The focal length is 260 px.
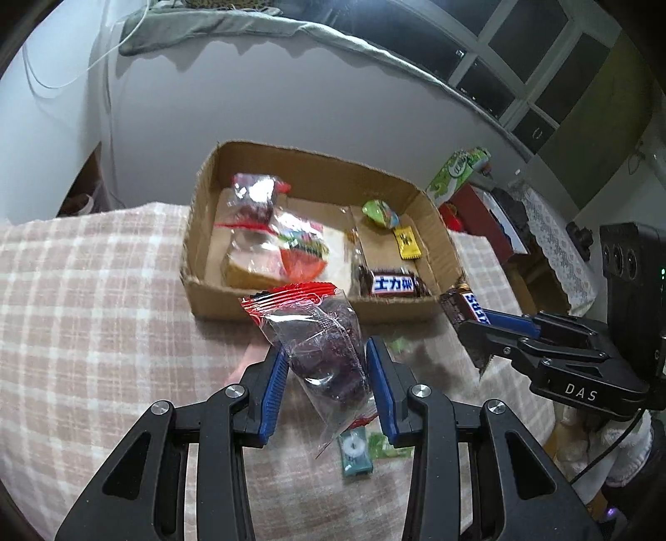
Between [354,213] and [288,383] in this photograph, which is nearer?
[288,383]

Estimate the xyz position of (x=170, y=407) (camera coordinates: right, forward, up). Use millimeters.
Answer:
(-51, 64, -42)

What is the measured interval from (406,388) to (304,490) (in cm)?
14.1

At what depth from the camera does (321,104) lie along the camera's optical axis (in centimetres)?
53.6

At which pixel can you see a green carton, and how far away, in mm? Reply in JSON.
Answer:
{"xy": [456, 174], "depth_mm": 778}

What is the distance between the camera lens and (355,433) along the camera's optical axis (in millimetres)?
178

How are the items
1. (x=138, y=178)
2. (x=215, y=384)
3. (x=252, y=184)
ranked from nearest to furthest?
1. (x=215, y=384)
2. (x=252, y=184)
3. (x=138, y=178)

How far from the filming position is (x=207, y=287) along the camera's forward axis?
139mm

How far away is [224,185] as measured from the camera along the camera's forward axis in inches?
10.00

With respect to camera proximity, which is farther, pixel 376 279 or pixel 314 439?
pixel 376 279

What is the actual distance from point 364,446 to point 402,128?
2.532 feet

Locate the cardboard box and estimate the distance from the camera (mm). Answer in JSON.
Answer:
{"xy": [316, 162], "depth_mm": 261}

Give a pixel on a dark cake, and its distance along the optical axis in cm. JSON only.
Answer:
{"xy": [321, 333], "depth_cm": 9.9}

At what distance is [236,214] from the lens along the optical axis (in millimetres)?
172

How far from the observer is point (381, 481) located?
16.0cm

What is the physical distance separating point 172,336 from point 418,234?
0.964ft

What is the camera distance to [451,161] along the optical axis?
783 millimetres

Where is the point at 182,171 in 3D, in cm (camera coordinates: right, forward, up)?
(-40.2, 58.5, 29.1)

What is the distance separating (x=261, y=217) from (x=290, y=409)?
0.147 m

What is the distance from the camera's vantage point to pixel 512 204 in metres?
0.899
